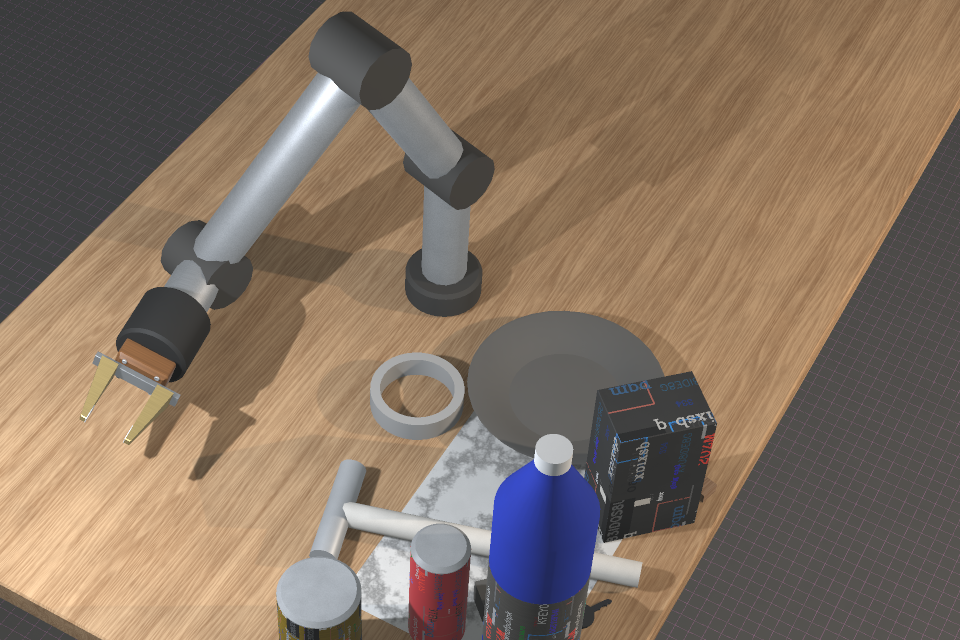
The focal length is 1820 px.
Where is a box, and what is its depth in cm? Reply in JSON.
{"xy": [649, 454], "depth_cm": 167.0}
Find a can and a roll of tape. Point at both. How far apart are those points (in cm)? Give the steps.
Can: at (438, 583), depth: about 158.5 cm
Roll of tape: at (417, 424), depth: about 181.7 cm
Gap across the image: about 12.8 cm
Depth gap = 181.7 - 158.5 = 23.2 cm
Total distance = sqrt(gap across the image^2 + depth gap^2) = sqrt(12.8^2 + 23.2^2) = 26.5 cm
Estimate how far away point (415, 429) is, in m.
1.822
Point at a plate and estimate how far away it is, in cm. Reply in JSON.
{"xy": [552, 376], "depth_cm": 189.3}
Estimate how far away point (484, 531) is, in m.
1.734
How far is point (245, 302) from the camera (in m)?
1.948
